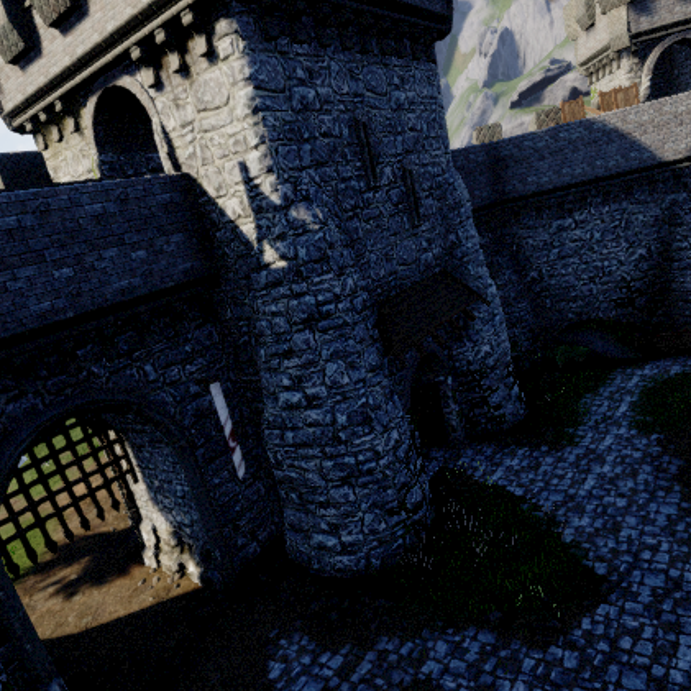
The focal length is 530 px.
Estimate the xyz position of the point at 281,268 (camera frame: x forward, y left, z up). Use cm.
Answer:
(1287, 156, 181)

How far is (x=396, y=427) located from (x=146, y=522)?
29.1ft

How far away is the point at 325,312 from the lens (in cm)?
1292

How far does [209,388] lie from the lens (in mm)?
14498

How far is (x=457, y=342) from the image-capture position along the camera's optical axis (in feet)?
63.9

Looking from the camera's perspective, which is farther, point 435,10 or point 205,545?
point 435,10

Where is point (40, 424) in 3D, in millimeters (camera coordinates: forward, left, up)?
(10665, 6355, -1671)

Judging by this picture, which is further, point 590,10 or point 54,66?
point 590,10

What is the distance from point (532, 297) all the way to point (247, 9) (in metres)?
19.4

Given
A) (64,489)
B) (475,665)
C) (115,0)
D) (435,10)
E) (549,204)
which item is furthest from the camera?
(549,204)

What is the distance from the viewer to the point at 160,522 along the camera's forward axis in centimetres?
1605

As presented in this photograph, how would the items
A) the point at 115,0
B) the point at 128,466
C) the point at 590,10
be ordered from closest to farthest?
the point at 115,0 < the point at 128,466 < the point at 590,10

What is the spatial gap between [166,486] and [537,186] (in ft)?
67.3

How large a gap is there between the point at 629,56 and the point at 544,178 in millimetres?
8661

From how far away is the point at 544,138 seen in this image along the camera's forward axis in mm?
24330

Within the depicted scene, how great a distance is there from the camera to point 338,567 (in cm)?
1379

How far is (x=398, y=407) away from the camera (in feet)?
47.3

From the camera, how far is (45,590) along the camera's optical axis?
16.8 meters

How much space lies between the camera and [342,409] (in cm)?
1304

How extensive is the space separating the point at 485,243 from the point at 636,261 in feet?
24.1

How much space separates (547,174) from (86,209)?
2033 cm

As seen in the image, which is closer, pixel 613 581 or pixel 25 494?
pixel 613 581

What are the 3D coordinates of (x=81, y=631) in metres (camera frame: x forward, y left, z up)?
(14.42, 7.65, -8.30)
